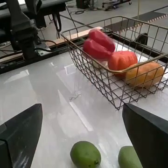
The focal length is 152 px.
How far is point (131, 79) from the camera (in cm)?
38.0
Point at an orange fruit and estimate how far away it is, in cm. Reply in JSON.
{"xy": [145, 73], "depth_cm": 35.7}
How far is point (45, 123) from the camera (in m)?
0.37
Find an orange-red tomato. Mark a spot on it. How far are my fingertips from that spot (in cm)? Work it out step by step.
Where the fingertips would meet: at (82, 110), depth ≈ 10.9 cm
Orange-red tomato: at (122, 59), depth ≈ 41.9 cm
Forward = object depth - fingertip depth = 41.9 - 10.9 = 31.0 cm
Right of the fingertips ≈ 13.8 cm
Down from the fingertips ≈ -8.9 cm
Total distance = sqrt(forward^2 + right^2 + down^2) = sqrt(31.0^2 + 13.8^2 + (-8.9)^2) = 35.1 cm
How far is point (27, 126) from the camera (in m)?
0.08
